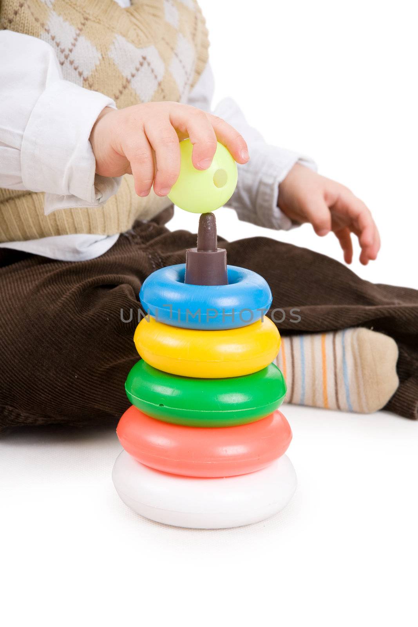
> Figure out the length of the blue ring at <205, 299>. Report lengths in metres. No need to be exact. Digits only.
0.09
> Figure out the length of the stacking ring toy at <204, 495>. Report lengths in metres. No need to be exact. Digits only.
0.12
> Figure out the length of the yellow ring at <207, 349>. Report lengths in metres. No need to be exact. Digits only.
0.10
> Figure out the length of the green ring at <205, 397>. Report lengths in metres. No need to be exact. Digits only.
0.11
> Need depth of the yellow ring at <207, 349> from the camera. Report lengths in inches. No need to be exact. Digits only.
27
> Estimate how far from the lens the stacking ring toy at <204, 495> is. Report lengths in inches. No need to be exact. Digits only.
27
